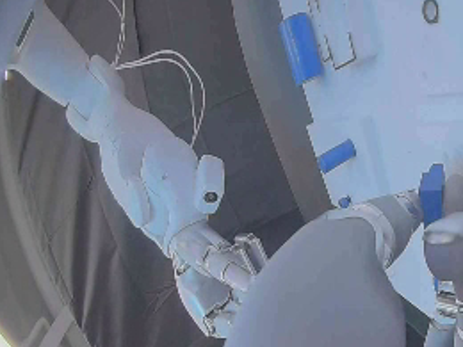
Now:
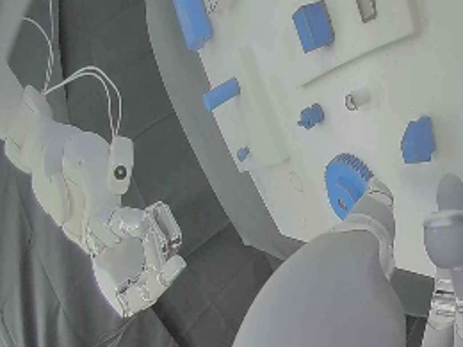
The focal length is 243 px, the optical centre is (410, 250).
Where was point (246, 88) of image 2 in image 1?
[363, 155]
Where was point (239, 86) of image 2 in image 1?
[354, 149]
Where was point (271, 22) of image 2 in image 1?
[409, 118]
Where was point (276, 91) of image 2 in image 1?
[398, 175]
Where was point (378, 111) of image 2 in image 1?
out of view
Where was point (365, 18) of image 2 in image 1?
out of view
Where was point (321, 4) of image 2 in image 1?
out of view
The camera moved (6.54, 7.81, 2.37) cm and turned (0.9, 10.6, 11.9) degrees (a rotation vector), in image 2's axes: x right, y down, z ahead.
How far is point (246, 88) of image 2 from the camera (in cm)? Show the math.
Match in image 1: (363, 155)
Lens distortion: too large to triangulate
Estimated depth ≈ 19.7 cm
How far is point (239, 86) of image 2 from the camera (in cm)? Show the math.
Match in image 1: (354, 149)
Lens distortion: too large to triangulate
Estimated depth ≈ 19.9 cm
